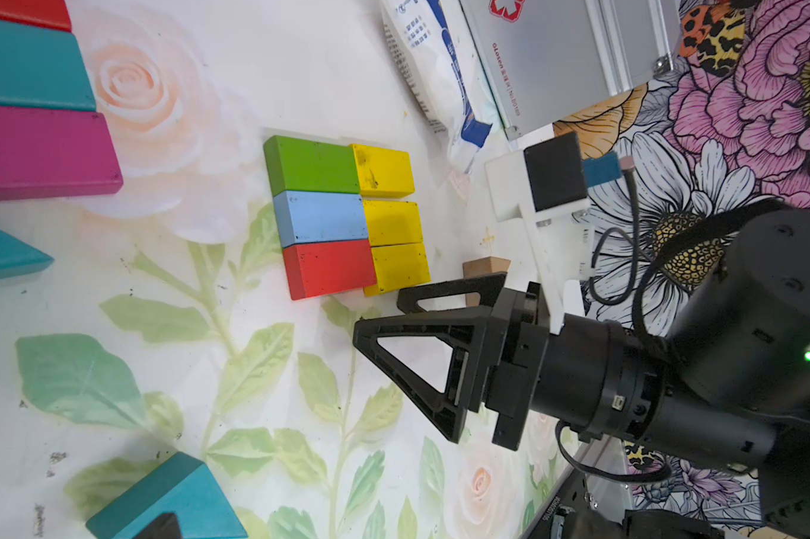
The green block at (309,166): how wide, in cm?
=> Just about 3.0 cm.
What's the depth to the green block at (309,166), in cm?
=> Its depth is about 24.4 cm.
Checking: how far is the green block at (309,166) from the red block at (329,267), in cm?
=> Close to 5.9 cm.
